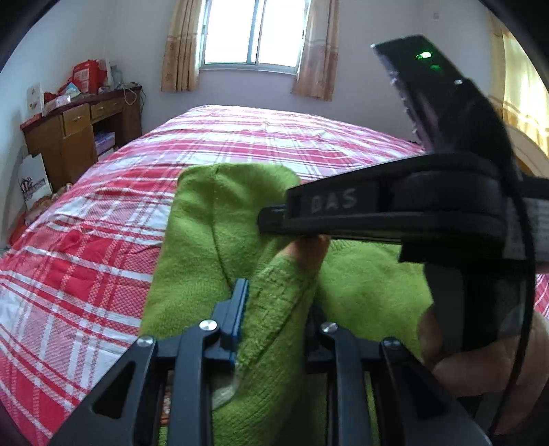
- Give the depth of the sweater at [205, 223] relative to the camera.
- 15.3 cm
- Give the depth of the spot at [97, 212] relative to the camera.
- 19.5 cm
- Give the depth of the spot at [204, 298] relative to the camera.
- 11.0 cm
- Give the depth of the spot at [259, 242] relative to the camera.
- 14.3 cm
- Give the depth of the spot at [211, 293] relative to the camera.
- 11.4 cm
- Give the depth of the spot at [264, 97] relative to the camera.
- 172.0 cm
